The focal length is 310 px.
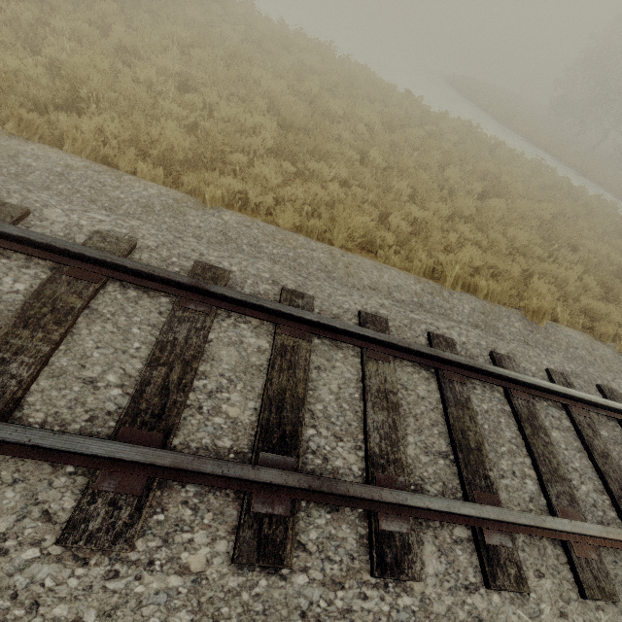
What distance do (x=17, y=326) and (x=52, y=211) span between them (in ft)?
4.85

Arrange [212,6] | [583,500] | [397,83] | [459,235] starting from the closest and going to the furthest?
[583,500], [459,235], [212,6], [397,83]

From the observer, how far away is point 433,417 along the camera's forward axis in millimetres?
3264

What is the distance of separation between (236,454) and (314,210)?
4.95 meters

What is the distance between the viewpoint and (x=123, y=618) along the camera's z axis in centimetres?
170

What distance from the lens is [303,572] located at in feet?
6.81

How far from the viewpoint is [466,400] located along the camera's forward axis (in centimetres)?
350

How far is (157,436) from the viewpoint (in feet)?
7.25

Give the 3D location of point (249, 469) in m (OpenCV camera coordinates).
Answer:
(-0.42, 1.09, 2.13)

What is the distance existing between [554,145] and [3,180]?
3138 centimetres

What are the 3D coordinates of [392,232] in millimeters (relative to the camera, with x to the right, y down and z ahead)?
(1684, -1623, 6453)

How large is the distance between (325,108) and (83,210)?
27.2ft

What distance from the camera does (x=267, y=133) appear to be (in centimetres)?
644

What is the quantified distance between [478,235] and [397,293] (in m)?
4.43

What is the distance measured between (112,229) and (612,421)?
6807mm

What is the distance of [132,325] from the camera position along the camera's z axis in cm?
272

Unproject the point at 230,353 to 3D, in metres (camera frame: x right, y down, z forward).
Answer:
(-0.75, 0.39, 2.90)

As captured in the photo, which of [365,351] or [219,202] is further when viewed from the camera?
[219,202]

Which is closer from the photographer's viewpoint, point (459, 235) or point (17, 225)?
point (17, 225)

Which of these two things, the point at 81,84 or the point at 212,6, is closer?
the point at 81,84

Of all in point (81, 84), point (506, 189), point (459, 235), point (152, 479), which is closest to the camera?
point (152, 479)

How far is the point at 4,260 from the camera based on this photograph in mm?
2686
